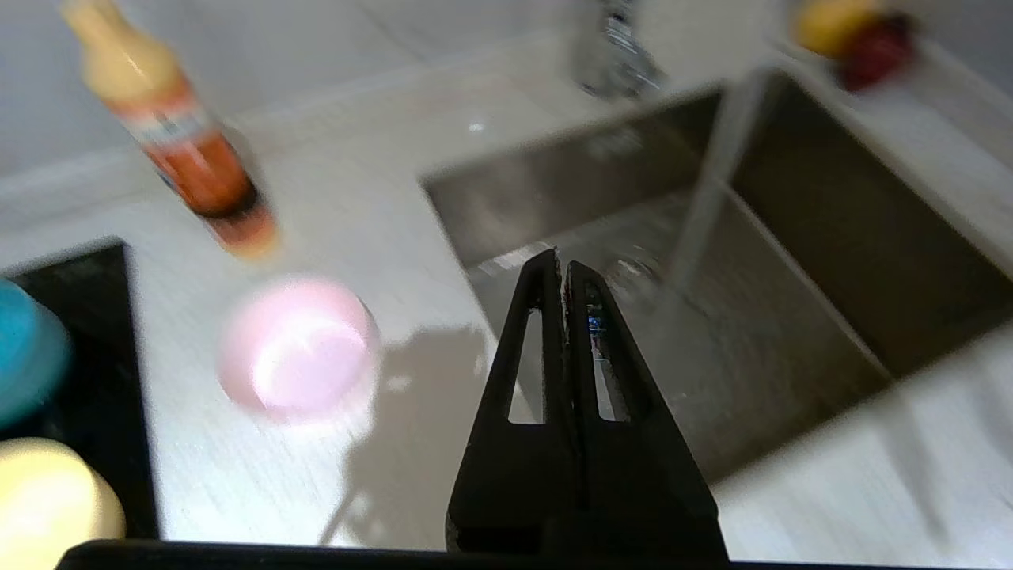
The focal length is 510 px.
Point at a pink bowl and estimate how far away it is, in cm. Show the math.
Position in the image: (301, 333)
Opposite edges: (272, 417), (324, 280)
Size in the image = √((324 - 272)² + (417 - 280)²) = 147 px
Real size ≈ 12.4 cm
Distance = focal length × real size / size in the image = 510 × 12.4 / 147 = 43.0 cm
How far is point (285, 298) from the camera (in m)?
0.452
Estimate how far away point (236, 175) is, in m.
0.445
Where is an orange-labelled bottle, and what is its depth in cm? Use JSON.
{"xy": [131, 72], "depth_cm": 34.6}
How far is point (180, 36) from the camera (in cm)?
47.9
